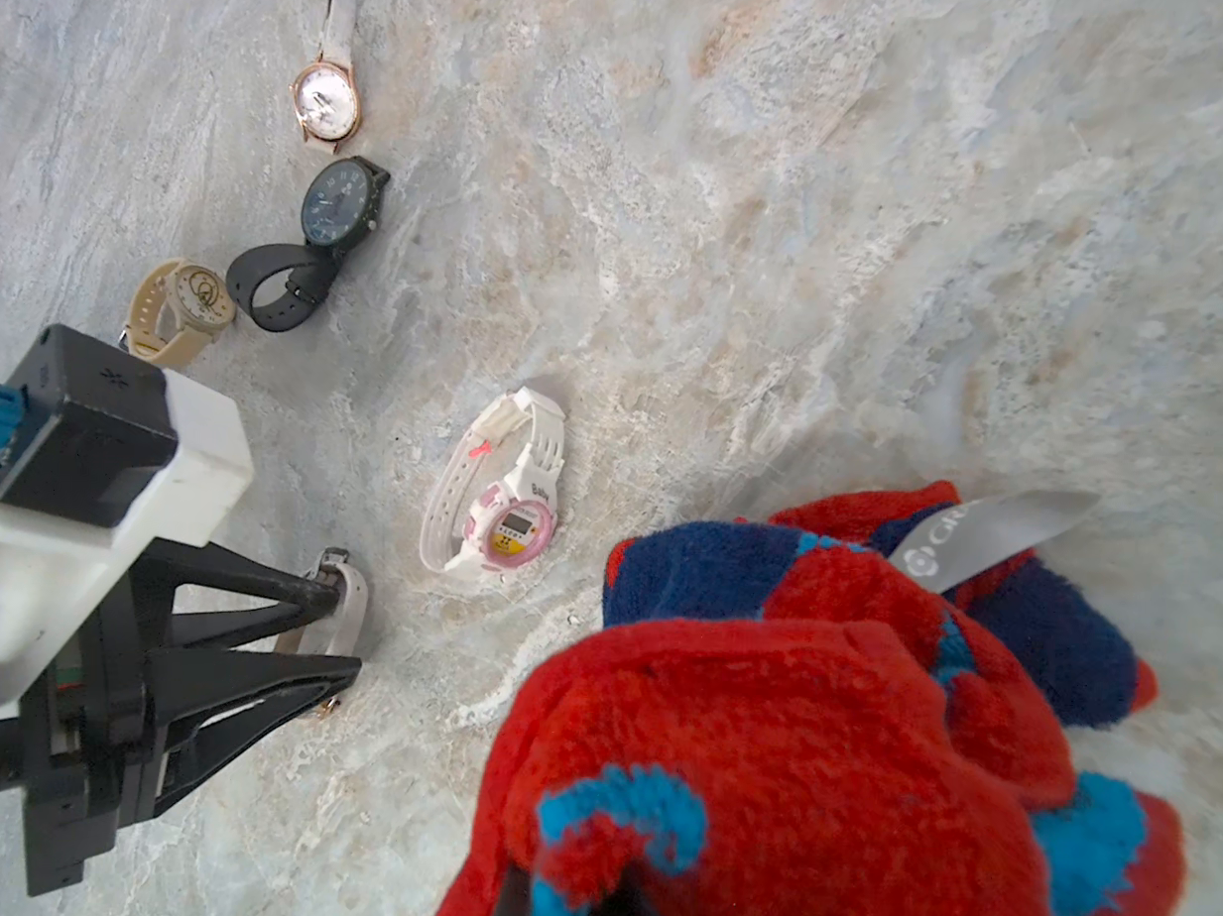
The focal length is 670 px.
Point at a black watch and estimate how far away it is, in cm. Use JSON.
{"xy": [345, 189], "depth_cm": 30.0}
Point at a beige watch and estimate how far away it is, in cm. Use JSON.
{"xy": [325, 99], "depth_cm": 30.3}
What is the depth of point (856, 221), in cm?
20.4
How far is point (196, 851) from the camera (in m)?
0.313
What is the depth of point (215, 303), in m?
0.334
